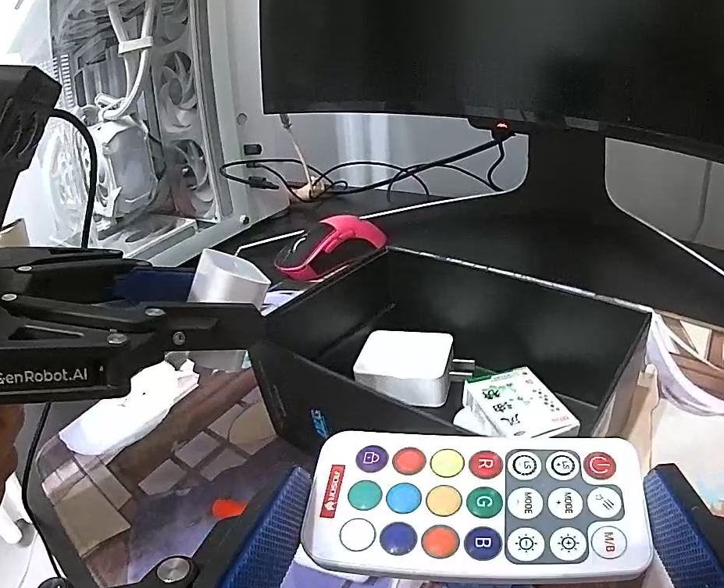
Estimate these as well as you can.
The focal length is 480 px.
From the viewpoint of this photo, point 135,561 is 8.0 inches away.
From the viewpoint of this photo, point 161,82 is 22.1 inches away.
From the viewpoint of this photo, point 114,483 is 10.1 inches away.
From the viewpoint of this photo, point 661,429 is 8.7 inches away.
From the viewpoint of this photo, point 468,470 is 4.4 inches away.
